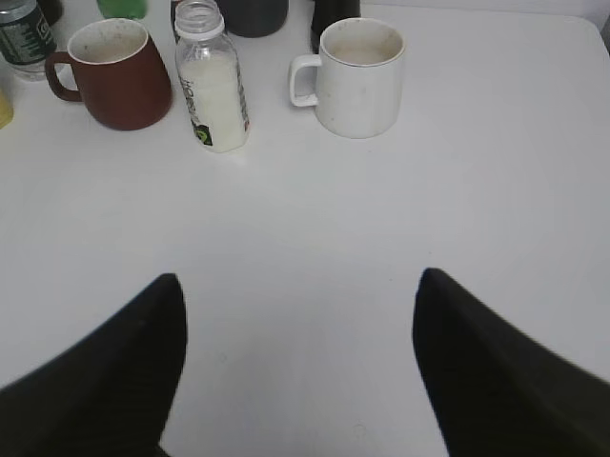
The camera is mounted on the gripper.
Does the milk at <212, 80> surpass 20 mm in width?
yes
